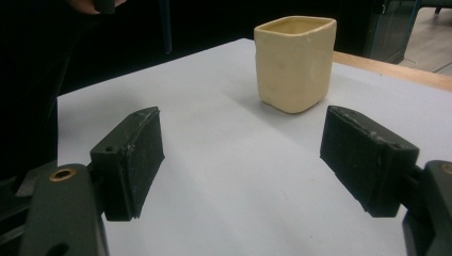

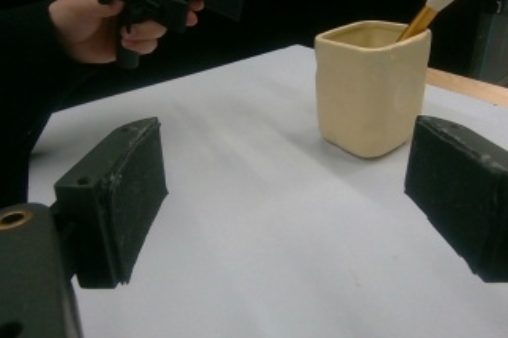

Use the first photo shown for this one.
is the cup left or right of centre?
right
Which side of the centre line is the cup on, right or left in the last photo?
right
